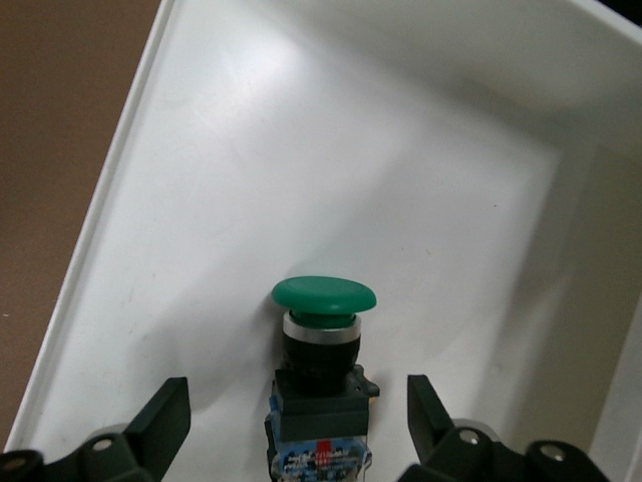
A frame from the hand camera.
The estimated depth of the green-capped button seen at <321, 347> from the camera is 13.5 cm.
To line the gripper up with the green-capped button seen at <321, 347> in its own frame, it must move 2.6 cm up.
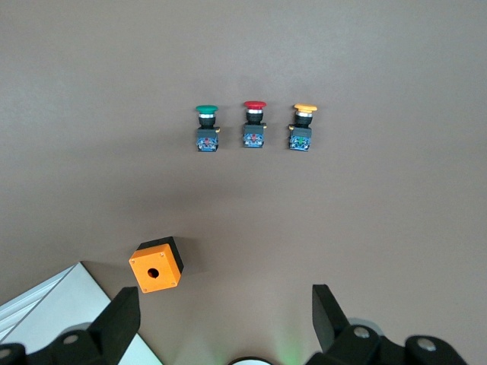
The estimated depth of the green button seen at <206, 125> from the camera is 50.8 cm.
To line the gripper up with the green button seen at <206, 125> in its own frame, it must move 11.9 cm up.
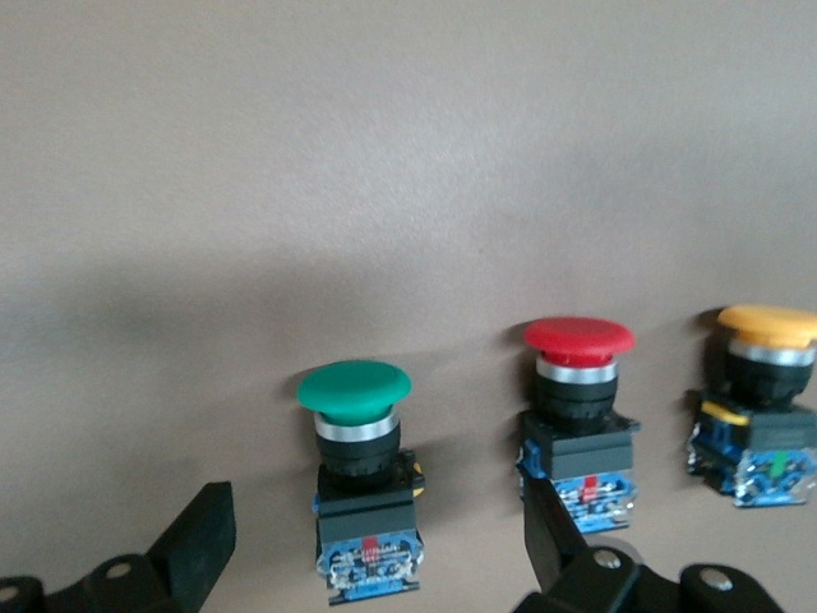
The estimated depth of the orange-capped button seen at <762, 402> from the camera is 19.2 cm.
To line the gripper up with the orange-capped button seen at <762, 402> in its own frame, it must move 1.9 cm up.
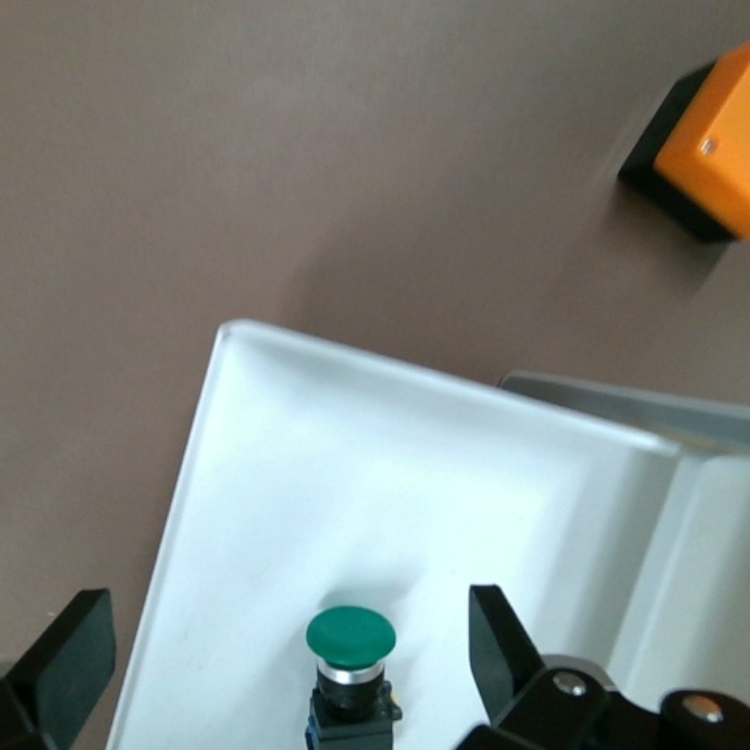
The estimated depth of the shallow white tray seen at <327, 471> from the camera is 27.5 cm.
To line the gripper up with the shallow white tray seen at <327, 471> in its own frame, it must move 0.4 cm up.
